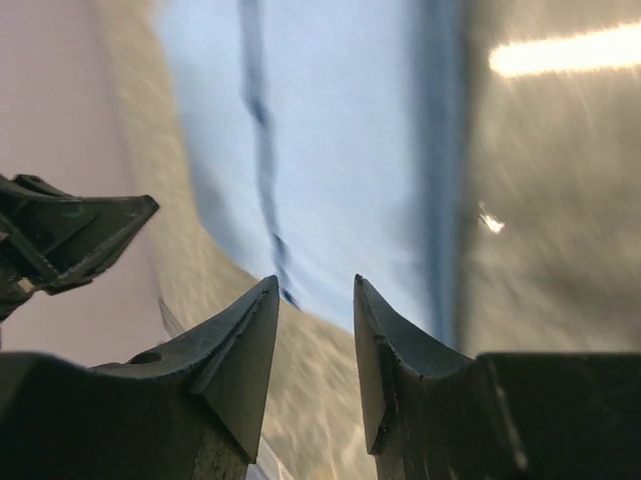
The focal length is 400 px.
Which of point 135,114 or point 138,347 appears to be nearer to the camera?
point 135,114

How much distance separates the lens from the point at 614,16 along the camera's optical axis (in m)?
0.101

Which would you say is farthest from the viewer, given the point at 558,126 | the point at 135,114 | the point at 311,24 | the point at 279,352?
the point at 135,114

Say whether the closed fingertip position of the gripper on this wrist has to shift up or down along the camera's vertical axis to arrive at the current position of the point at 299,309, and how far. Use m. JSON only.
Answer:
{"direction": "down", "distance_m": 0.034}

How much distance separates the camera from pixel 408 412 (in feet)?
0.176

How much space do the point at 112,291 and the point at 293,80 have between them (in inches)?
27.97

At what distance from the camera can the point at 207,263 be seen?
466 millimetres

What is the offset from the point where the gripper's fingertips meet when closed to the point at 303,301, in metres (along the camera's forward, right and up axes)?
(0.119, -0.011, -0.025)

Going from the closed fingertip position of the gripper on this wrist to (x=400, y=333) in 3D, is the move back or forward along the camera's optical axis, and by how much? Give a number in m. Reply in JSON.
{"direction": "back", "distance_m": 0.059}

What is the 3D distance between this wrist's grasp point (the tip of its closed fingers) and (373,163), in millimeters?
62

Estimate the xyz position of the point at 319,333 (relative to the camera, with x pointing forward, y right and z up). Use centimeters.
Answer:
(28.1, -0.6, -6.8)

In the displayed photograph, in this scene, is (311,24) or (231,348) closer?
(231,348)

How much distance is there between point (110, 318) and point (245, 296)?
2.543 feet

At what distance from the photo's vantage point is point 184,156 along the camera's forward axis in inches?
16.90

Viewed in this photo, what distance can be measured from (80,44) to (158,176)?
0.953ft

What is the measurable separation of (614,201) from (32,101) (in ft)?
2.542

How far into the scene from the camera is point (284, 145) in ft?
0.722

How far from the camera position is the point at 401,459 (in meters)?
0.068

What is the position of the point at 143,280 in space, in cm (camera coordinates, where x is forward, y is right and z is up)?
(78.6, -37.1, -8.5)

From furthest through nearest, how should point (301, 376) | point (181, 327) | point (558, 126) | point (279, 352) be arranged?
1. point (181, 327)
2. point (279, 352)
3. point (301, 376)
4. point (558, 126)

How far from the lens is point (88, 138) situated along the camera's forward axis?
67.0cm

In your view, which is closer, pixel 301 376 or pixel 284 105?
pixel 284 105

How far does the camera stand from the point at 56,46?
616 mm

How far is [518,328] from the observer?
14.8 cm

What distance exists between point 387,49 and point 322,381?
0.236 metres

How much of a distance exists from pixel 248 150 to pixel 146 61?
29.5 cm

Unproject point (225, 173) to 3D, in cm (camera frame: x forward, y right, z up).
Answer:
(29.6, -7.7, 4.9)
